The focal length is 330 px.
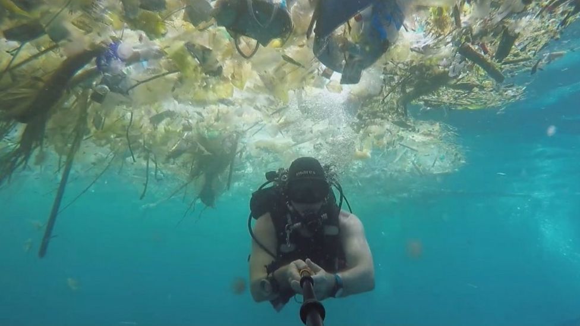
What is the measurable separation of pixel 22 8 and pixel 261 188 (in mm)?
2981

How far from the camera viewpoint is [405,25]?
155 inches

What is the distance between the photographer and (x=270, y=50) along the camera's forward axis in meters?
4.55

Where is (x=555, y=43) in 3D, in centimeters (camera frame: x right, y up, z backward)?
(670, 301, -828)

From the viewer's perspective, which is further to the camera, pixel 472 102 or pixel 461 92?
pixel 472 102

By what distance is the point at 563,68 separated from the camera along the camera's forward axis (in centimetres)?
1031

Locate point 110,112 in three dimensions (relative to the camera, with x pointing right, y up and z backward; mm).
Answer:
(-3022, 854, -5512)

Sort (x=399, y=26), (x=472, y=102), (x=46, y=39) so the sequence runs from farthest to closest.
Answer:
(x=472, y=102) → (x=46, y=39) → (x=399, y=26)

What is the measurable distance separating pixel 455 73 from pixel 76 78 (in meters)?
6.17

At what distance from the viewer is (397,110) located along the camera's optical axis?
821cm

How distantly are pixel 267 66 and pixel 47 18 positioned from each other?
266 cm

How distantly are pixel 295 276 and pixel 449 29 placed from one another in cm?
452

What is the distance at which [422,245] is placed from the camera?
259ft

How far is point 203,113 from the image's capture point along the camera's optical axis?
754 cm

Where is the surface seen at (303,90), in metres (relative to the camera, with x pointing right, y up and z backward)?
(0.31, 1.62, -7.35)

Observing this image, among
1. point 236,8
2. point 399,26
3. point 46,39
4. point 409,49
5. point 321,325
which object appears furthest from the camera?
point 409,49

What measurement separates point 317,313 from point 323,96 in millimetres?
6754

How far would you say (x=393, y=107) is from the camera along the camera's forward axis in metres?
7.90

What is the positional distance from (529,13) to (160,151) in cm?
778

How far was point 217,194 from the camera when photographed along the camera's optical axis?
29.8 ft

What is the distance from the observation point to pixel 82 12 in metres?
3.67

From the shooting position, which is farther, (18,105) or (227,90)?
(227,90)

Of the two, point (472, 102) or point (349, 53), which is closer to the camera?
point (349, 53)
